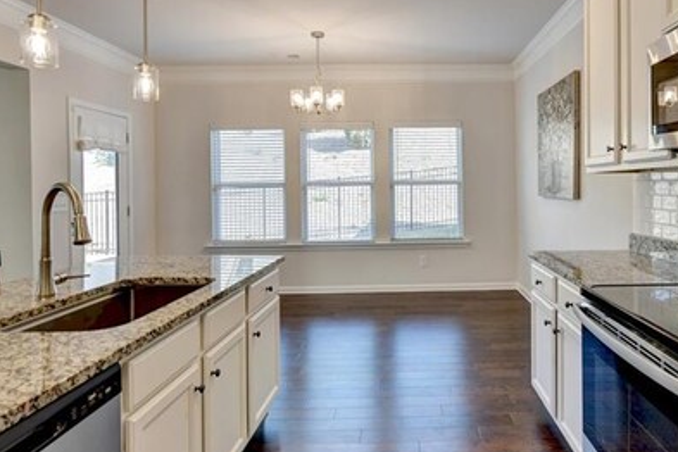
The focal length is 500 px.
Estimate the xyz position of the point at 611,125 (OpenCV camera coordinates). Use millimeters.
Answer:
(1301, -479, 2210)

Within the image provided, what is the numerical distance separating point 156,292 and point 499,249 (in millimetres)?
4262

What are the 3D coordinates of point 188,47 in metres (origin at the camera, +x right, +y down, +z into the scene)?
(-1.46, -1.78, 5.03)

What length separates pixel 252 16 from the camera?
3980mm

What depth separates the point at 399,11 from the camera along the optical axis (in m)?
3.76

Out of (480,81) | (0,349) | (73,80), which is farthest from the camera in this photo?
(480,81)

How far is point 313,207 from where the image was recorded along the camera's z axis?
5914 millimetres

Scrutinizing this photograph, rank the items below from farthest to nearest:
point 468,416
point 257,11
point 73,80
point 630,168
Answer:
1. point 73,80
2. point 257,11
3. point 468,416
4. point 630,168

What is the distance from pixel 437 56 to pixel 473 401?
358 cm

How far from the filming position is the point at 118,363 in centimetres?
143

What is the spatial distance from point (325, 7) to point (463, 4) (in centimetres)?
105

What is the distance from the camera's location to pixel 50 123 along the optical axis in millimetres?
4357

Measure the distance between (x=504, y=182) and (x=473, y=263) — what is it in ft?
3.34

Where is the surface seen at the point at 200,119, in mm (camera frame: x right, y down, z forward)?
(-1573, -1255, 5964)

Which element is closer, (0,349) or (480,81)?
(0,349)

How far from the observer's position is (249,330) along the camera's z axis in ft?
8.01

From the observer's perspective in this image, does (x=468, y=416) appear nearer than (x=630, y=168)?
No

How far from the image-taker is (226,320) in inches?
85.2

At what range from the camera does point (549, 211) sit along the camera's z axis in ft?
14.6

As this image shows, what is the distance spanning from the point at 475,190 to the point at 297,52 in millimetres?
2516

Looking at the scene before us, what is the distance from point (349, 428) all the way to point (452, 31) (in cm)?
331

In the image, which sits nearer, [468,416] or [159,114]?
[468,416]

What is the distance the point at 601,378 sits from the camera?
172 centimetres
